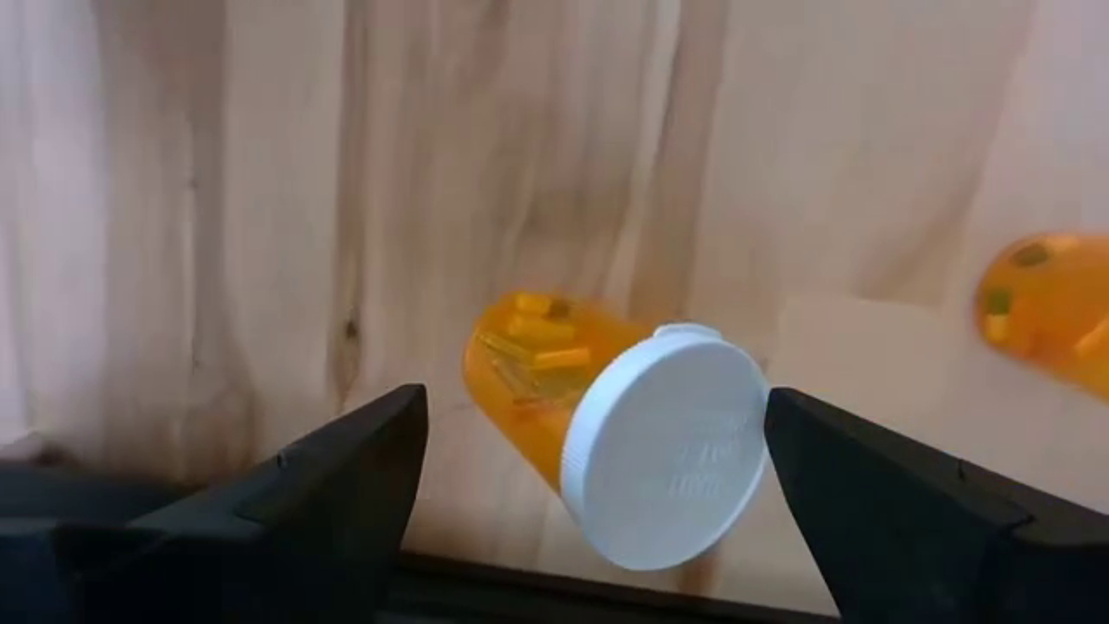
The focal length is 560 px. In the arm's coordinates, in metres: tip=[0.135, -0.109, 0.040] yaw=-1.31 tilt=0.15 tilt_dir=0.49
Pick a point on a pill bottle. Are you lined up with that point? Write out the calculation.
Pill bottle: pixel (621, 399)
Going straight down, the gripper lands at: (609, 414)
Error right in the image ≈ 0.003 m
Error up in the image ≈ 0.006 m
Image right, in the arm's axes = (cos(yaw), sin(yaw)) = (cos(-1.31), sin(-1.31)) = (0.258, -0.966)
Image up, in the arm's axes = (-sin(yaw), cos(yaw)) = (0.966, 0.258)
Move = error right × image right + error up × image up = 0.003 × (0.258, -0.966) + 0.006 × (0.966, 0.258) = (0.007, -0.001) m
Goal = tip + move = (0.135, -0.109) + (0.007, -0.001) = (0.142, -0.110) m
Distance to move = √(0.007² + (-0.001)²) = 0.007 m
Lined up (within 0.02 m)? 0.007 < 0.02, so yes
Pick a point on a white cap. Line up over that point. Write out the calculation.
White cap: pixel (664, 449)
Going straight down, the gripper lands at: (609, 414)
Error right in the image ≈ 0.011 m
Error up in the image ≈ -0.005 m
Image right, in the arm's axes = (cos(yaw), sin(yaw)) = (cos(-1.31), sin(-1.31)) = (0.258, -0.966)
Image up, in the arm's axes = (-sin(yaw), cos(yaw)) = (0.966, 0.258)
Move = error right × image right + error up × image up = 0.011 × (0.258, -0.966) + (-0.005) × (0.966, 0.258) = (-0.002, -0.012) m
Goal = tip + move = (0.135, -0.109) + (-0.002, -0.012) = (0.133, -0.121) m
Distance to move = √((-0.002)² + (-0.012)²) = 0.012 m
Lined up before the move (within 0.02 m)? 0.012 < 0.02, so yes
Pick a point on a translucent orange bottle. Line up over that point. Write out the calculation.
Translucent orange bottle: pixel (1042, 304)
Going straight down, the gripper lands at: (609, 414)
Error right in the image ≈ 0.115 m
Error up in the image ≈ 0.014 m
Image right, in the arm's axes = (cos(yaw), sin(yaw)) = (cos(-1.31), sin(-1.31)) = (0.258, -0.966)
Image up, in the arm's axes = (-sin(yaw), cos(yaw)) = (0.966, 0.258)
Move = error right × image right + error up × image up = 0.115 × (0.258, -0.966) + 0.014 × (0.966, 0.258) = (0.043, -0.107) m
Goal = tip + move = (0.135, -0.109) + (0.043, -0.107) = (0.178, -0.216) m
Distance to move = √(0.043² + (-0.107)²) = 0.115 m
Lined up before the move (within 0.02 m)? 0.115 ≥ 0.02, so no
